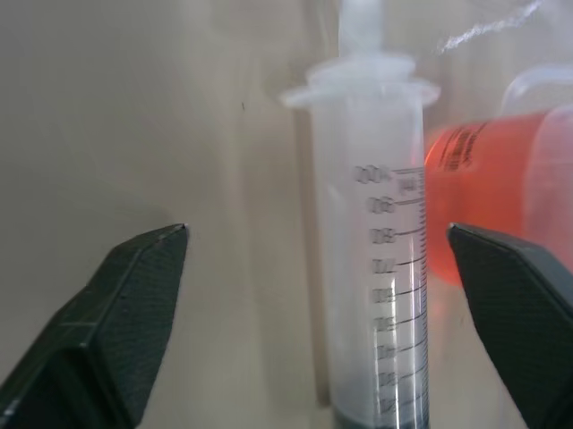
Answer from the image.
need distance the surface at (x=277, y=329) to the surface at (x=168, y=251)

5.5 centimeters

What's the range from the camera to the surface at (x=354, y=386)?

11.4 centimeters

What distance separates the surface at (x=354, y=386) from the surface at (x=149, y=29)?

12.6 centimeters

